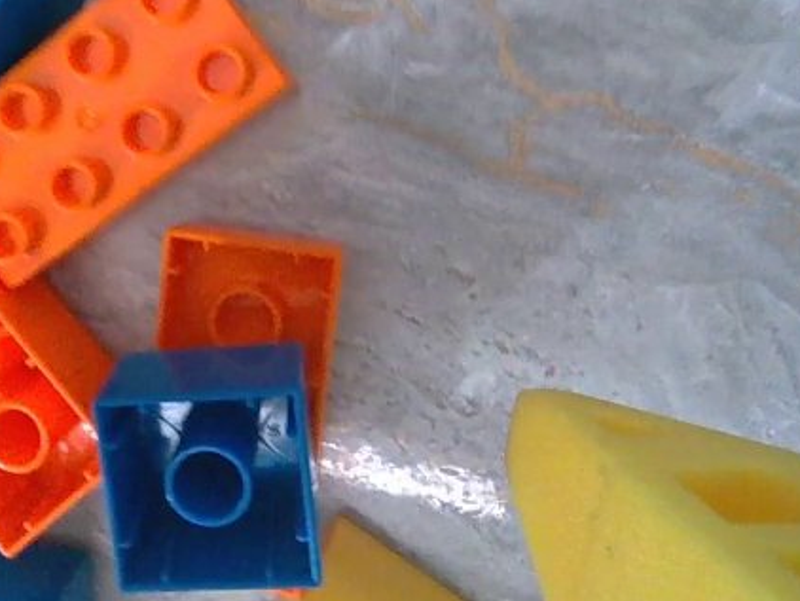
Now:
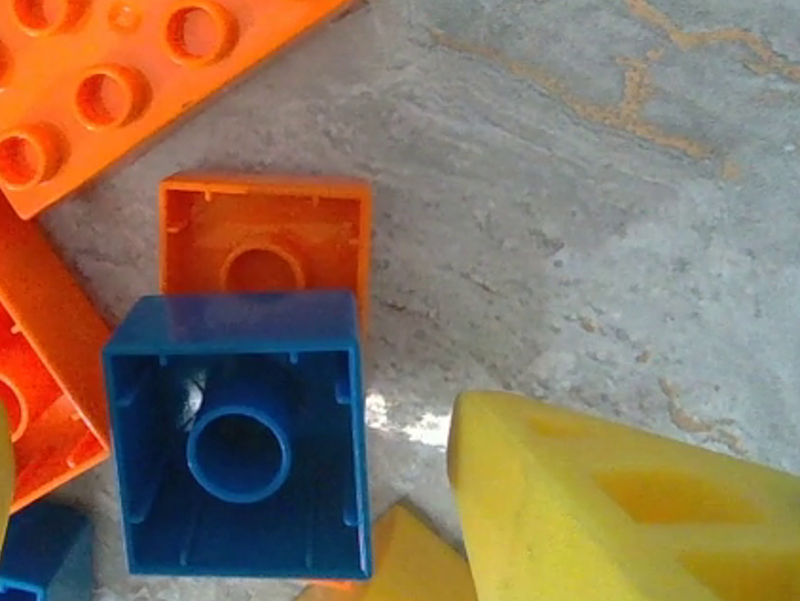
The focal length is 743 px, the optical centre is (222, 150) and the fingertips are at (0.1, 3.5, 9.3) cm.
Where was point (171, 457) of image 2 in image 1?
[152, 492]
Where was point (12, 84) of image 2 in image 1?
out of view
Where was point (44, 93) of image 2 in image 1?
[25, 182]
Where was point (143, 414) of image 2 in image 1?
[128, 455]
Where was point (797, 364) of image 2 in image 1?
[677, 368]
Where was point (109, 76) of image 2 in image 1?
[77, 167]
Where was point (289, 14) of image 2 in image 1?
[219, 114]
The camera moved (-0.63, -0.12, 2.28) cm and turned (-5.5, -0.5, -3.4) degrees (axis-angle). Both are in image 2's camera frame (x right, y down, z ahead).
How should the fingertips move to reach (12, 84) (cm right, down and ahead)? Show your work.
In image 1: out of view, so can't triangulate
Estimated depth ≈ 10.9 cm
Right of the camera = (x − centre x) × depth / focal length = (12 − 222) × 10.9 / 743 = -3.1 cm
Down from the camera = (y − centre y) × depth / focal length = (84 − 150) × 10.9 / 743 = -1.0 cm
Offset = (right, down, depth) − fingertips = (-3.1, -1.0, 10.9) − (0.1, 3.5, 9.3) = (-3.2, -4.5, 1.6) cm
Would closing now pinch that exact spot? no
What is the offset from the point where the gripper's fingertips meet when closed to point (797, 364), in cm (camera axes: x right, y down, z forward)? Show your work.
In image 1: (677, 368)
Lens distortion: small
Without the rotation = (677, 368) rotated by (5.5, 0.5, 3.4) degrees = (663, 319)
Disparity in x = 663 − 797 = -134 px
Pixels from centre = 663 − 222 = 441 px
Depth = (focal length × move right − pixels from centre × move ahead) / disparity = (743 × (-0.63) − 441 × 2.28) / (-134) = (-468.09 − 1005.48) / (-134) = -1473.57 / (-134) = 11.0 cm
Right of the camera = (x − centre x) × depth / focal length = (797 − 222) × 11.0 / 743 = 8.5 cm
Down from the camera = (y − centre y) × depth / focal length = (364 − 150) × 11.0 / 743 = 3.2 cm
Offset = (right, down, depth) − fingertips = (8.5, 3.2, 11.0) − (0.1, 3.5, 9.3) = (8.4, -0.3, 1.7) cm
Would closing now pinch that exact spot? no
